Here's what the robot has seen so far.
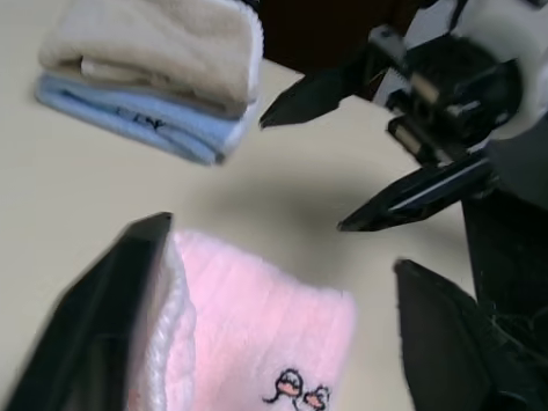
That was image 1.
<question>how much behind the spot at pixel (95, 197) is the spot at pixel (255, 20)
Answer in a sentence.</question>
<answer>In this image, the spot at pixel (255, 20) is behind the spot at pixel (95, 197) by roughly 0.077 metres.</answer>
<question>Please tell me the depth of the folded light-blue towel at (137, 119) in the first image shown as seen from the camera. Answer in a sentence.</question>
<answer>In camera coordinates, the folded light-blue towel at (137, 119) in the first image shown has a depth of 0.362 metres.</answer>
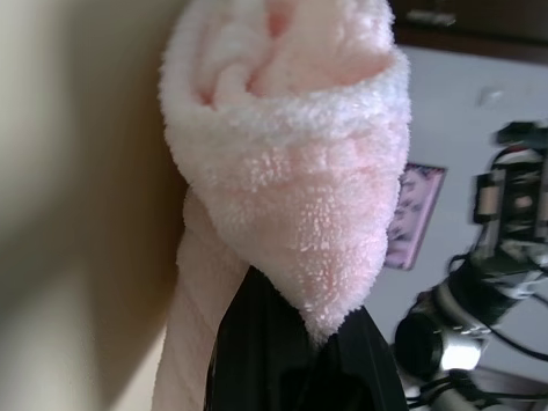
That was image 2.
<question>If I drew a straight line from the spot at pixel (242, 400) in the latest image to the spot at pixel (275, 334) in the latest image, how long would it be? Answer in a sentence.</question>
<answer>The direct distance between the spot at pixel (242, 400) in the latest image and the spot at pixel (275, 334) in the latest image works out to 0.015 metres.</answer>
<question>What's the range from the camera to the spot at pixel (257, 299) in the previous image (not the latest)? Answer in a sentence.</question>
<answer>From the lens, the spot at pixel (257, 299) in the previous image (not the latest) is about 0.264 metres away.</answer>
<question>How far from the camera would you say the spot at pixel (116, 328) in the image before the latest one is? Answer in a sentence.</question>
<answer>As far as I can tell, the spot at pixel (116, 328) in the image before the latest one is 0.080 metres from the camera.</answer>
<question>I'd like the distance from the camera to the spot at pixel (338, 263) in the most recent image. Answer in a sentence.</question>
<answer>Seen from the camera, the spot at pixel (338, 263) in the most recent image lies at a depth of 0.094 metres.</answer>
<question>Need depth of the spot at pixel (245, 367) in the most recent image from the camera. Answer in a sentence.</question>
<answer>The spot at pixel (245, 367) in the most recent image sits 0.083 metres from the camera.</answer>
